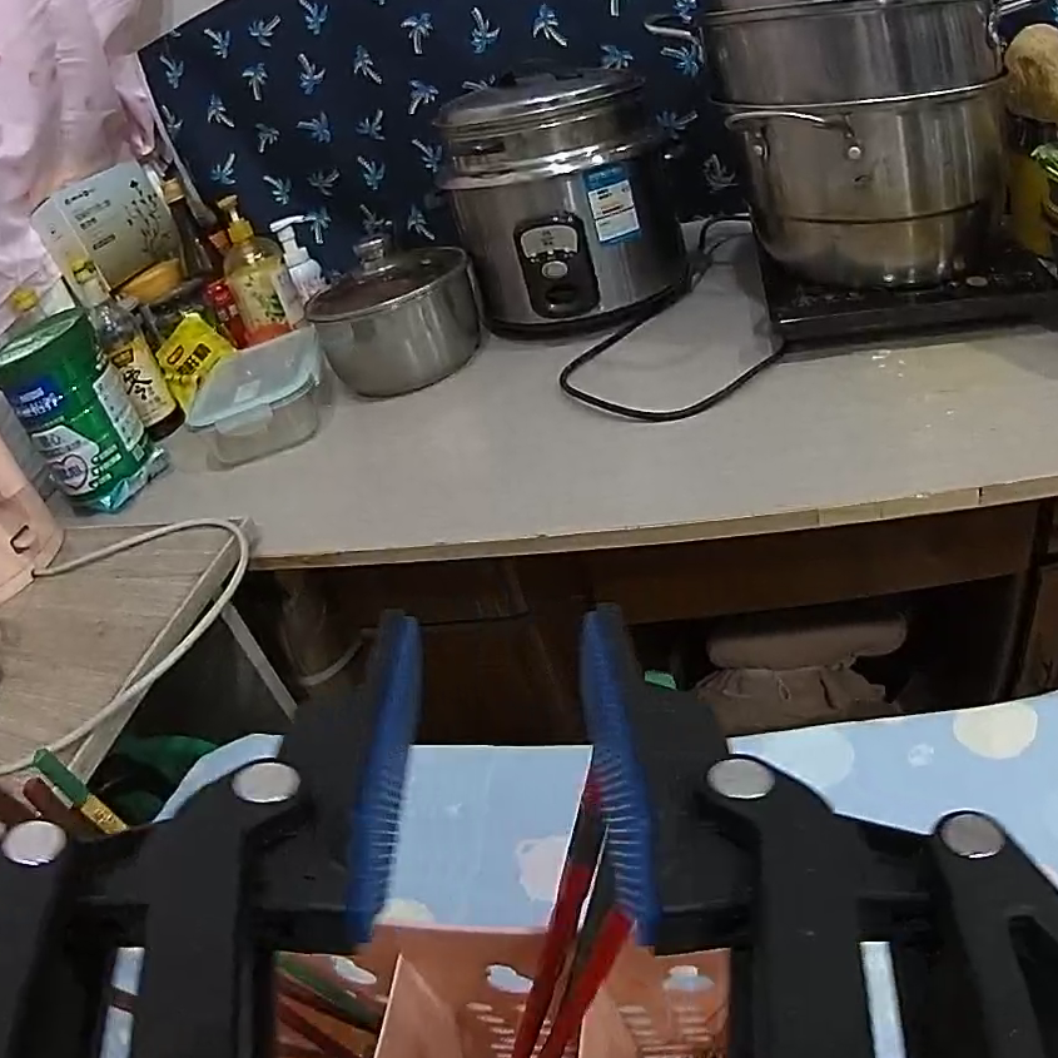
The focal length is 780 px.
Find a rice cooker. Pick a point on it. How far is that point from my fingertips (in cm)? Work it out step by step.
Where the fingertips would meet: pixel (506, 657), depth ~ 12.9 cm
Rice cooker: pixel (554, 180), depth ~ 72.8 cm
Ahead = object depth - fingertip depth = 72.8 - 12.9 = 59.9 cm
Right of the fingertips ~ 5.1 cm
Down from the fingertips ~ -29.3 cm
Distance = sqrt(ahead**2 + right**2 + down**2) = sqrt(59.9**2 + 5.1**2 + (-29.3)**2) = 66.9 cm
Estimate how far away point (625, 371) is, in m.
0.731
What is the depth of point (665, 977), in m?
0.199
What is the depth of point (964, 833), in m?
0.061
